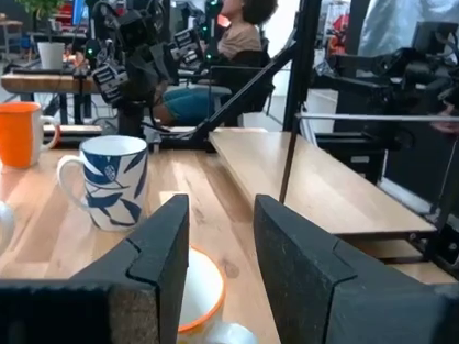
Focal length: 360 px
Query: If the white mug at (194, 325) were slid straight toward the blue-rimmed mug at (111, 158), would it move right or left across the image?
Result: Left
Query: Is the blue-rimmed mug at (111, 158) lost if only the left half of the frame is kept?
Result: No
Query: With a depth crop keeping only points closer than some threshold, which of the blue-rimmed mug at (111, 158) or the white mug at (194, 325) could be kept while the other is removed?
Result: The white mug
